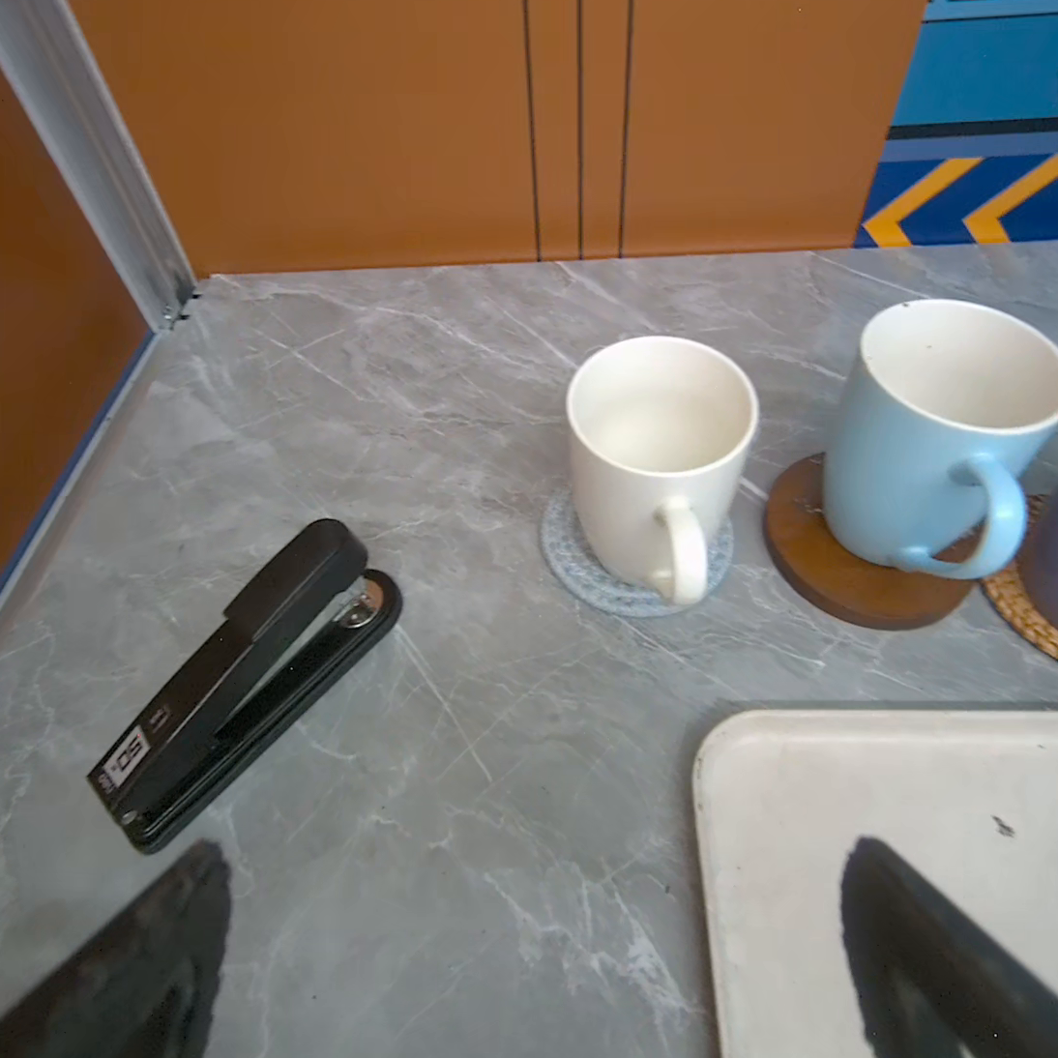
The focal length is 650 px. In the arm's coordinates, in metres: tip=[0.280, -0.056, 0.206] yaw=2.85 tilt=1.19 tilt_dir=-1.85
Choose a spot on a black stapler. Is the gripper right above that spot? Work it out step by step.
Black stapler: at (245, 682)
Spot straight below the gripper: (549, 1032)
Offset right in the picture: about -0.134 m
Offset up in the picture: about 0.115 m
Picture right, in the arm's axes = (cos(yaw), sin(yaw)) = (cos(2.85), sin(2.85)) = (-0.958, 0.287)
Picture up, in the arm's axes = (-sin(yaw), cos(yaw)) = (-0.287, -0.958)
Move = offset right * picture right + offset up * picture up = -0.134 * (-0.958, 0.287) + 0.115 * (-0.287, -0.958) = (0.095, -0.149) m
Target = tip + move = (0.280, -0.056) + (0.095, -0.149) = (0.375, -0.205) m
Distance to move = sqrt(0.095^2 + (-0.149)^2) = 0.177 m
Lined up (within 0.02 m)? 0.177 >= 0.02, so no
